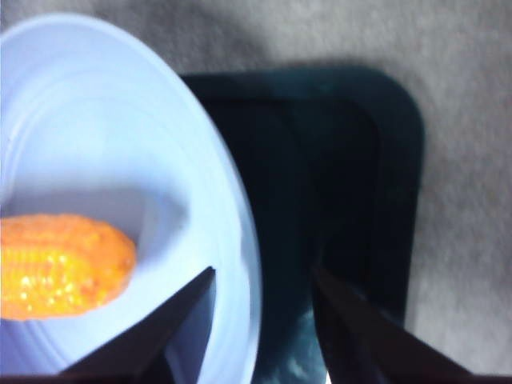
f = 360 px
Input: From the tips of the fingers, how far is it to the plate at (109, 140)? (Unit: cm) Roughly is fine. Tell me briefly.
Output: approx 10cm
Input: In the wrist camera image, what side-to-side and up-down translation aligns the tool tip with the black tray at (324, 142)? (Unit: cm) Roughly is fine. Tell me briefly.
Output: Just 2cm to the right and 4cm up.
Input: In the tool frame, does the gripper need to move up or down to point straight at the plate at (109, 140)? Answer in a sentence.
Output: Move the gripper up.
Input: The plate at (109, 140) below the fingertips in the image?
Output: No.
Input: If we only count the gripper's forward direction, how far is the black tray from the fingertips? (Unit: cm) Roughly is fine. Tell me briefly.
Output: 2cm ahead.
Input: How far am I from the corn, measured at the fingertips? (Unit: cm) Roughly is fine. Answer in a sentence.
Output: The fingertips are 8cm from the corn.
